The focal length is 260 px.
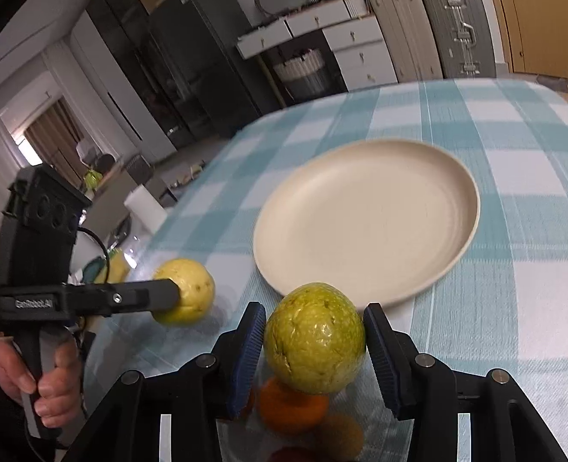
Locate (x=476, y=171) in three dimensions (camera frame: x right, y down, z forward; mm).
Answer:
(185, -62, 202)

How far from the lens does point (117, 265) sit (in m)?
0.554

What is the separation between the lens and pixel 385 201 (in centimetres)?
22.6

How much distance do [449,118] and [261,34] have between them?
5.438 feet

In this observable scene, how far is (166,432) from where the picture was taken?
6.49 inches

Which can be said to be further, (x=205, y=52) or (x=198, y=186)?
(x=205, y=52)

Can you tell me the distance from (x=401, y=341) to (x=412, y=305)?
3.50 inches

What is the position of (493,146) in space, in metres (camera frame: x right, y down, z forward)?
(0.225, -0.099, 0.212)

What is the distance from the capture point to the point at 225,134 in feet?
7.359

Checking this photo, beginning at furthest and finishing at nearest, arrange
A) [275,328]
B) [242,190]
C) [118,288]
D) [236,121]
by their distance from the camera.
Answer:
[236,121] > [242,190] > [118,288] > [275,328]

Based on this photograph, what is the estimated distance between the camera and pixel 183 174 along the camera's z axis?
2.115 m

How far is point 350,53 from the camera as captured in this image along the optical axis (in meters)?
1.334

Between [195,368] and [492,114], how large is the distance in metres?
0.408

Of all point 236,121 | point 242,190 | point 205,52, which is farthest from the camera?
point 236,121

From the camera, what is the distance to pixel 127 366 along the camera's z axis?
24.3 centimetres

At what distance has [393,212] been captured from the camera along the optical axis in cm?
21.4

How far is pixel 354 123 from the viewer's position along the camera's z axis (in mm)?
374

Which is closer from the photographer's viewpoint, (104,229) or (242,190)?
(242,190)

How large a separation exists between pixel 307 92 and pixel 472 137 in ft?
5.432

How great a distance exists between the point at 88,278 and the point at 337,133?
673mm

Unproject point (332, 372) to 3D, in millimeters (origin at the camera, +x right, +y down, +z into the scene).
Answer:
(17, 54, 89)

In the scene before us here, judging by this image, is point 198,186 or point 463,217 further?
point 198,186

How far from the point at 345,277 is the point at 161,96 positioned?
9.274 ft
